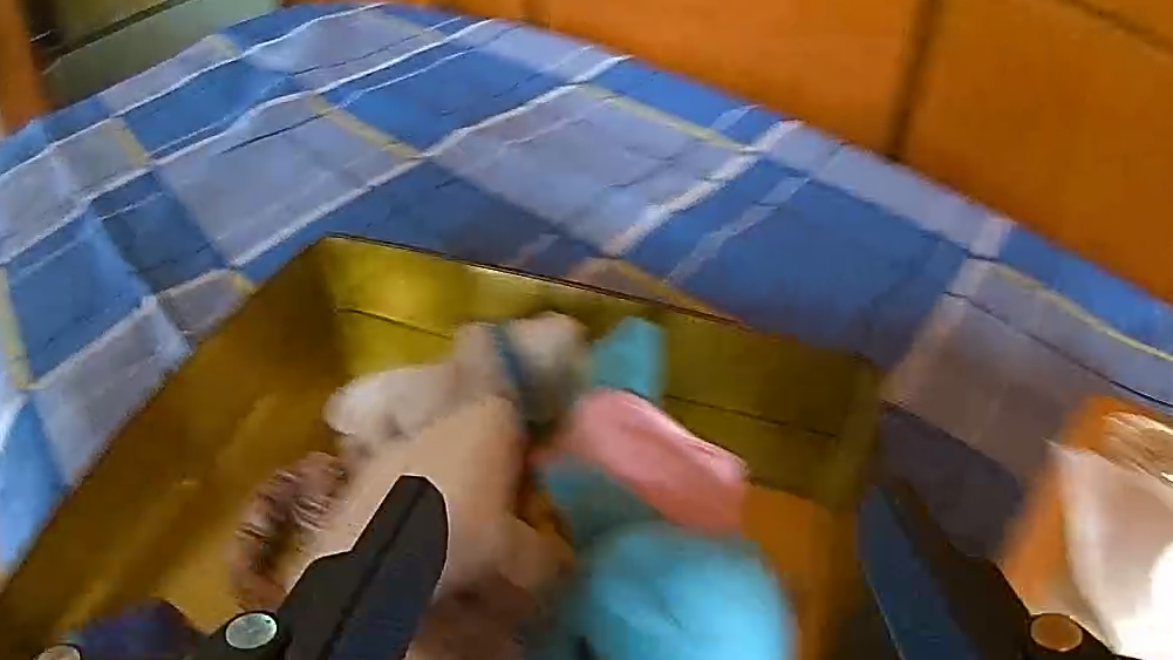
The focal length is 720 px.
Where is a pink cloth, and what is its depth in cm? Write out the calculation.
Pixel: (663, 463)
Edge pixels: (572, 410), (742, 510)
Span in pixels = sqrt((742 - 572)**2 + (510 - 410)**2) = 197 px
Actual span ~ 6.7 cm
Depth = focal length * actual span / span in pixels = 720 * 6.7 / 197 = 24.5 cm
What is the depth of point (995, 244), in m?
0.438
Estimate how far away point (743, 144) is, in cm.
51.2
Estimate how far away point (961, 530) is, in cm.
27.5
